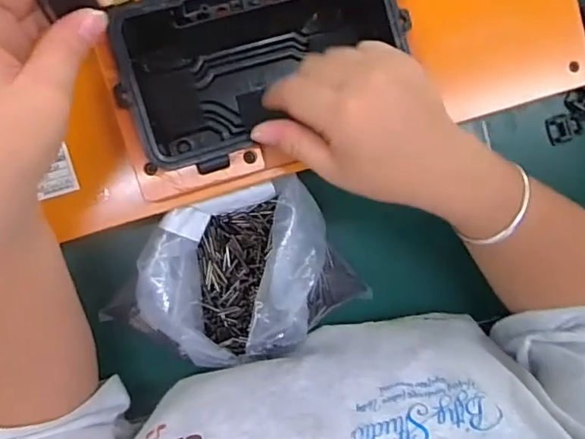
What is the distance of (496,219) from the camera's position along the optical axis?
0.350m

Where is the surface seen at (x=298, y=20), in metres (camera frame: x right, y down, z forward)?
(0.004, -0.152, 0.416)

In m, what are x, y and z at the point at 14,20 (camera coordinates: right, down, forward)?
(-0.131, -0.094, 0.257)

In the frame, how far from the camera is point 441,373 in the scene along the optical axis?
1.111ft

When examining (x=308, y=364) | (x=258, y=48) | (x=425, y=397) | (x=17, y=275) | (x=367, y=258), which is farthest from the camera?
(x=367, y=258)

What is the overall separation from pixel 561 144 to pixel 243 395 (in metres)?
0.347

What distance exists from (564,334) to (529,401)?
0.240 feet

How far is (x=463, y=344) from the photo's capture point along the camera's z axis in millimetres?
382

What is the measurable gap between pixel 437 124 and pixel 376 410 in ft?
0.573

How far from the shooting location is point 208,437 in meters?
0.318

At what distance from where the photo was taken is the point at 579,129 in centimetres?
47.6

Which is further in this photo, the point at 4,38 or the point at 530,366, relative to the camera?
the point at 530,366

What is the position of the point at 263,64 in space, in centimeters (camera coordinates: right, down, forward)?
(-2.2, -11.4, 40.2)

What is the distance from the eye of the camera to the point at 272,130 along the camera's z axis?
0.318 m

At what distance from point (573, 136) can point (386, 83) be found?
0.858 feet

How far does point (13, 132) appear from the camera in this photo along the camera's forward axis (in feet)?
0.772

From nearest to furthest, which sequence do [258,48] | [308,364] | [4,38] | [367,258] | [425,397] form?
[4,38] < [425,397] < [308,364] < [258,48] < [367,258]

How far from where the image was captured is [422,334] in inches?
15.09

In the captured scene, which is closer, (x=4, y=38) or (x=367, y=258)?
(x=4, y=38)

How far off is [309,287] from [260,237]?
0.055m

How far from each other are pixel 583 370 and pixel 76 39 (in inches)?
13.65

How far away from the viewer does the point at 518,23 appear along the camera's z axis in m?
0.389
